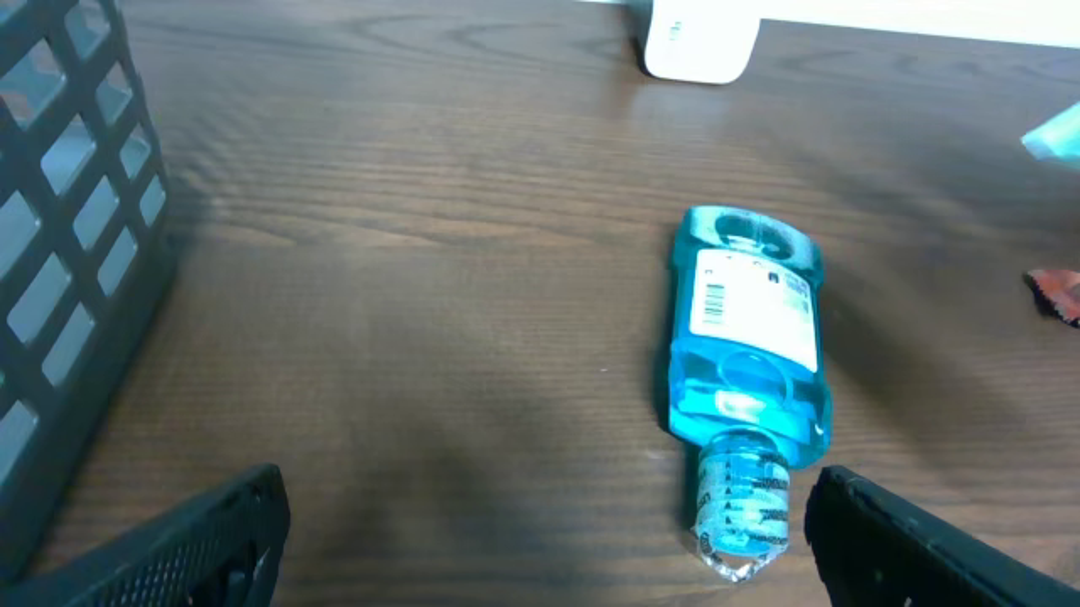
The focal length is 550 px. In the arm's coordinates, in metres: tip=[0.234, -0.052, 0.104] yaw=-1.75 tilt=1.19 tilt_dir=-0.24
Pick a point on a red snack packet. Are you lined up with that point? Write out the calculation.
Red snack packet: at (1055, 284)
Spot straight below the gripper: below the image
Offset right in the image ≈ 0.334 m
Offset up in the image ≈ 0.195 m
Image right, in the arm's axes = (cos(yaw), sin(yaw)) = (cos(-1.75), sin(-1.75)) = (-0.178, -0.984)
Image up, in the arm's axes = (-sin(yaw), cos(yaw)) = (0.984, -0.178)
Move = offset right × image right + offset up × image up = 0.334 × (-0.178, -0.984) + 0.195 × (0.984, -0.178) = (0.132, -0.363) m
New position = tip + move = (0.234, -0.052) + (0.132, -0.363) = (0.366, -0.415) m
Distance to move = √(0.132² + (-0.363)²) = 0.386 m
Lined up (within 0.02 m)? 0.386 ≥ 0.02, so no
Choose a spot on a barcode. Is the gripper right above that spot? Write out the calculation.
Barcode: at (714, 289)
Spot straight below the gripper: below the image
Offset right in the image ≈ 0.091 m
Offset up in the image ≈ 0.134 m
Image right, in the arm's axes = (cos(yaw), sin(yaw)) = (cos(-1.75), sin(-1.75)) = (-0.178, -0.984)
Image up, in the arm's axes = (-sin(yaw), cos(yaw)) = (0.984, -0.178)
Move = offset right × image right + offset up × image up = 0.091 × (-0.178, -0.984) + 0.134 × (0.984, -0.178) = (0.116, -0.113) m
New position = tip + move = (0.234, -0.052) + (0.116, -0.113) = (0.350, -0.165) m
Distance to move = √(0.116² + (-0.113)²) = 0.162 m
Lined up (within 0.02 m)? 0.162 ≥ 0.02, so no
